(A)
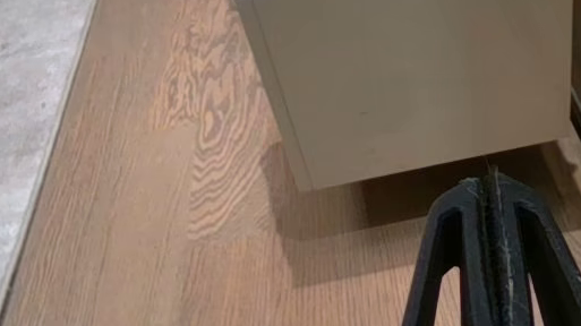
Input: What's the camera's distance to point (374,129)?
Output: The depth is 0.94 m.
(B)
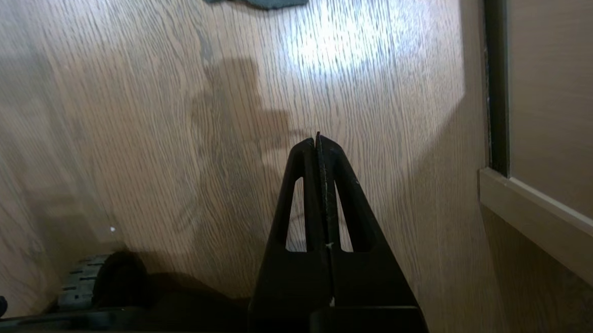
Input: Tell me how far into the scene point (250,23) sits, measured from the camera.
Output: 0.45 m or so.
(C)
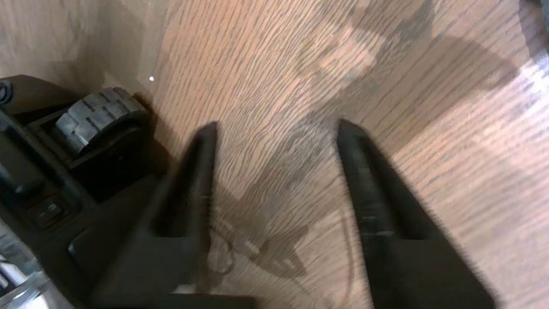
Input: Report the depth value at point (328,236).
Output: Point (328,236) sits about 0.45 m away.
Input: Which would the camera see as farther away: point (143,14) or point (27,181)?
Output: Point (143,14) is deeper.
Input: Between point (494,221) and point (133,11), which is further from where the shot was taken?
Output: Point (133,11), by depth.
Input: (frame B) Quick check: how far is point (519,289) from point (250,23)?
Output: They're about 0.67 m apart.
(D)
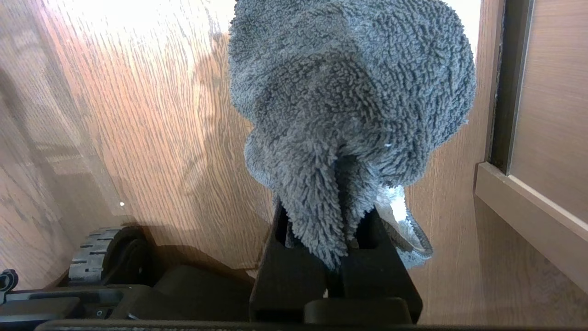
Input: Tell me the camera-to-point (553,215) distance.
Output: The camera is 0.33 m from point (553,215).
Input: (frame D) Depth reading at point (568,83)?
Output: I'd estimate 0.31 m.
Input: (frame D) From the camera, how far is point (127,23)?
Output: Depth: 0.41 m.
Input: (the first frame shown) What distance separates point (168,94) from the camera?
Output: Approximately 1.46 m.
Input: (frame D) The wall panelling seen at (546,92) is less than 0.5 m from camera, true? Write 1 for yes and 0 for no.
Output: 1
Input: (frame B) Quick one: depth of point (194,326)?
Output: Close to 0.47 m.
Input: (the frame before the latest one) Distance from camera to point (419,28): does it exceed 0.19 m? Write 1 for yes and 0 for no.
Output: 1
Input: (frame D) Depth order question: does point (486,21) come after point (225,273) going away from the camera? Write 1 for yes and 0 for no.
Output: 0
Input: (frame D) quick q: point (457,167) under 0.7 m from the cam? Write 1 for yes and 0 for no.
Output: 1
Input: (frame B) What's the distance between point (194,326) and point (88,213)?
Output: approx 0.26 m
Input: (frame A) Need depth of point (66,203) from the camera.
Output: Depth: 1.28 m.
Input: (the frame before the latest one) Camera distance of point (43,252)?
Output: That's 0.30 m.
